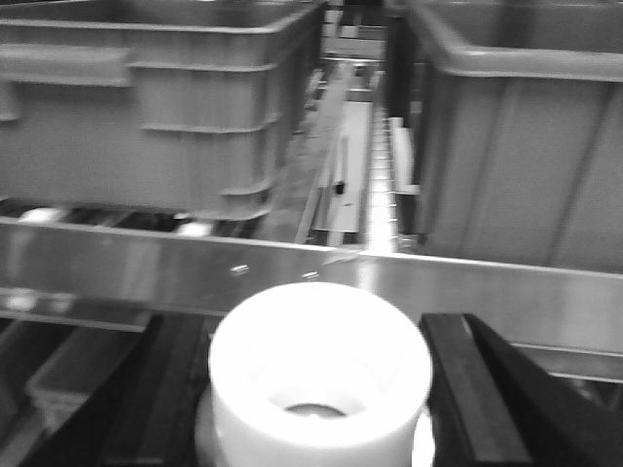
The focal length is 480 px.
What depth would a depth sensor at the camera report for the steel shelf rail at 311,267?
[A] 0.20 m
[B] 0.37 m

B

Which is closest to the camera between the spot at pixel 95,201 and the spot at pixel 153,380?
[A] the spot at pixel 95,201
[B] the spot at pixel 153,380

B

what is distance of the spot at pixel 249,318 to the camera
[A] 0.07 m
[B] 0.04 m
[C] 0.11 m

C

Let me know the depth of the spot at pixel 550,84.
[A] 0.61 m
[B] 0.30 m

B

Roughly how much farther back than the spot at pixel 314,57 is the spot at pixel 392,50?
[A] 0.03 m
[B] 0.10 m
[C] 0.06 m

B

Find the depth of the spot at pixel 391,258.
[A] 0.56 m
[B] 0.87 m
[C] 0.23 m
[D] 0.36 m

D

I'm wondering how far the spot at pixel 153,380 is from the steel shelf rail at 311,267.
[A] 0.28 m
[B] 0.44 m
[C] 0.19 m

A

